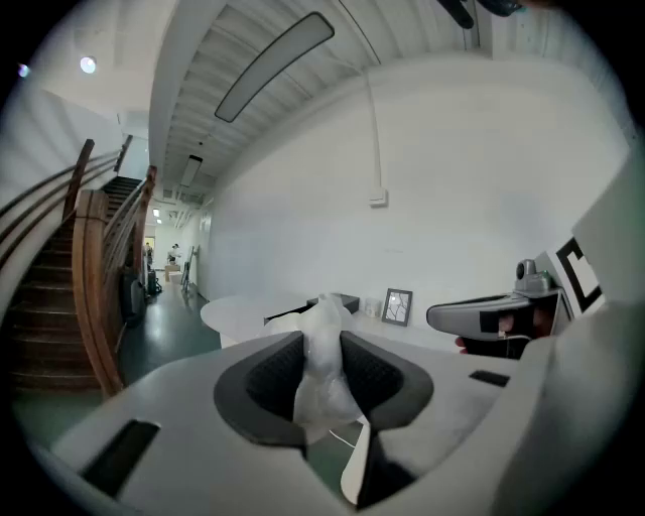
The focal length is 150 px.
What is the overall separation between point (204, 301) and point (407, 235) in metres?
3.453

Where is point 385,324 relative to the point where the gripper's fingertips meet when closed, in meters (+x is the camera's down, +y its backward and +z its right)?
(0.232, -0.486, 0.261)

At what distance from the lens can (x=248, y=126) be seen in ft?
4.702

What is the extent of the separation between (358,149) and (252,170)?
134.8cm

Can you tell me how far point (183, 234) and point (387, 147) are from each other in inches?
195.90

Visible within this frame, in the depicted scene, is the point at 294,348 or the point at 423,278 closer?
the point at 294,348

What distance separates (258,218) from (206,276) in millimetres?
2001

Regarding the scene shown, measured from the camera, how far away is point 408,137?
62.3 centimetres

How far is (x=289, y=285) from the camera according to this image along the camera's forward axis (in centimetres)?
105.7

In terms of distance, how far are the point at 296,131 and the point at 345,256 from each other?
1.259m

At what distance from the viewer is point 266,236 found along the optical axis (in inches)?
49.69

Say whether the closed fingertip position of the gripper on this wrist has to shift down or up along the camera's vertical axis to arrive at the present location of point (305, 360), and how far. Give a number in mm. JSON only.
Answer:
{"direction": "down", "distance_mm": 21}

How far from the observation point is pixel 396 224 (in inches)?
26.33

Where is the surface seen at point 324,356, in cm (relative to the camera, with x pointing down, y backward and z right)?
(6.9, -9.5, 0.1)

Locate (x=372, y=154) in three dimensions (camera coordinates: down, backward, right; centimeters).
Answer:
(-58.3, -74.4, 28.1)

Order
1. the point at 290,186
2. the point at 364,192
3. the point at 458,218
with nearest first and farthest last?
the point at 458,218
the point at 364,192
the point at 290,186

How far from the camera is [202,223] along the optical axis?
285.0cm

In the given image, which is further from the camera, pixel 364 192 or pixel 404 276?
pixel 364 192

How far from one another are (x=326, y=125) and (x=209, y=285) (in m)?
2.817

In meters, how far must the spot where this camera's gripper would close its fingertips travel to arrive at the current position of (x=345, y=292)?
0.719

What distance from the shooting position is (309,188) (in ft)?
3.281

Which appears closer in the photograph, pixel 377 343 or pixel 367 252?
pixel 377 343

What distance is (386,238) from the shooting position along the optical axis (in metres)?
0.695

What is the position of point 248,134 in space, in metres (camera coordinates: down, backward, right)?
(-1.630, -1.572, -0.980)

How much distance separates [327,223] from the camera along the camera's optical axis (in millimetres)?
902

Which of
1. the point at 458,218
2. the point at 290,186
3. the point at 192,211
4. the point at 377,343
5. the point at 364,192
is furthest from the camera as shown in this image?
the point at 192,211

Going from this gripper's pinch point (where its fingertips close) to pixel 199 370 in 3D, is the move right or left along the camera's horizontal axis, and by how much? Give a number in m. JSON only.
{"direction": "left", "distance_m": 0.060}
